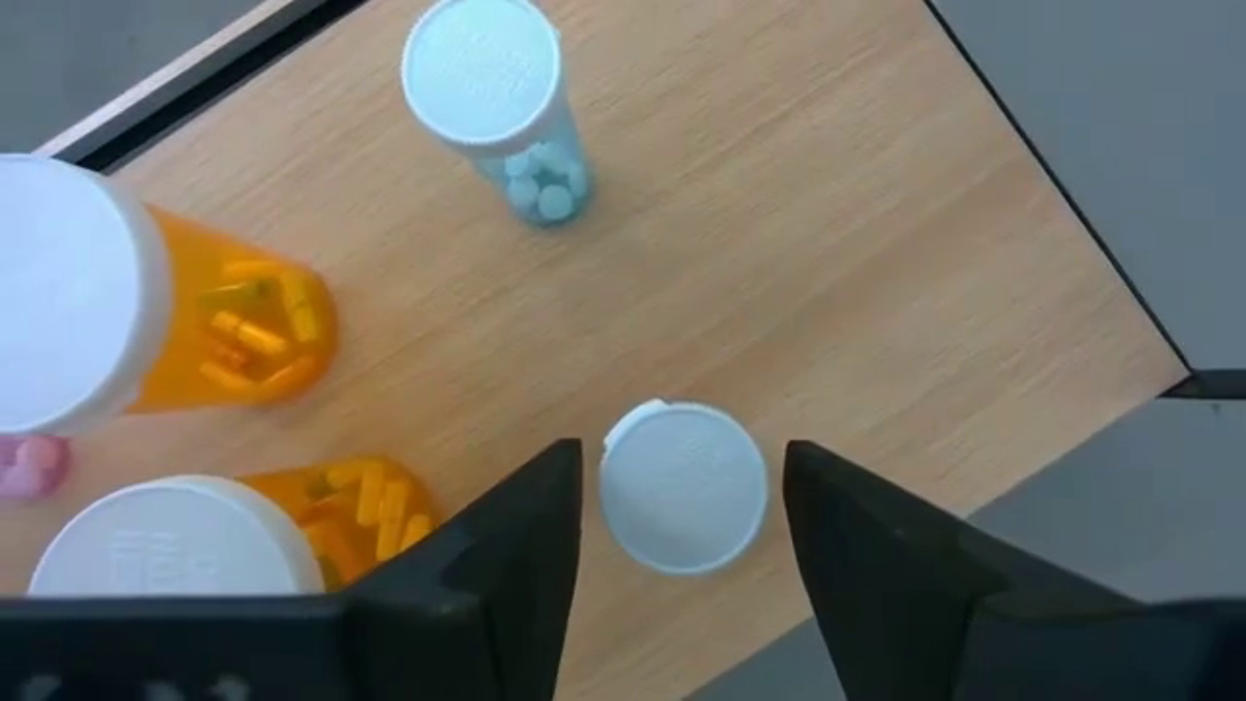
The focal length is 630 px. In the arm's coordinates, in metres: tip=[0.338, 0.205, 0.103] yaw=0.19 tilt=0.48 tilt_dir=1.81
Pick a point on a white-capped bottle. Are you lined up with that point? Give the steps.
White-capped bottle: pixel (682, 489)
Spot straight below the gripper: (687, 466)
Error right in the image ≈ -0.002 m
Error up in the image ≈ -0.003 m
Image right, in the arm's axes = (cos(yaw), sin(yaw)) = (cos(0.19), sin(0.19)) = (0.982, 0.189)
Image up, in the arm's axes = (-sin(yaw), cos(yaw)) = (-0.189, 0.982)
Move = error right * image right + error up * image up = -0.002 * (0.982, 0.189) + (-0.003) * (-0.189, 0.982) = (-0.001, -0.003) m
Goal = tip + move = (0.338, 0.205) + (-0.001, -0.003) = (0.337, 0.202) m
Distance to move = sqrt((-0.001)^2 + (-0.003)^2) = 0.003 m
Lined up (within 0.02 m)? 0.003 < 0.02, so yes
